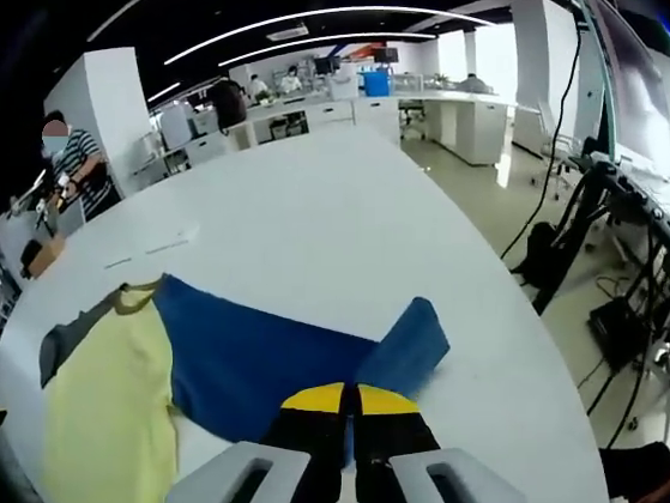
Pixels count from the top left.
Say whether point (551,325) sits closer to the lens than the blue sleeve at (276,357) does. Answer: no
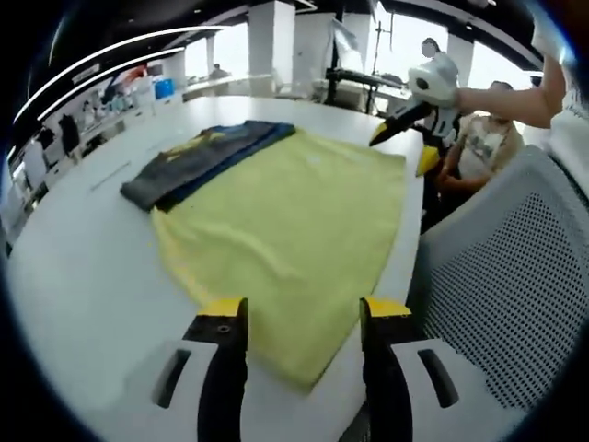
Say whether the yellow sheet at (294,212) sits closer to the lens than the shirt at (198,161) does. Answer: yes
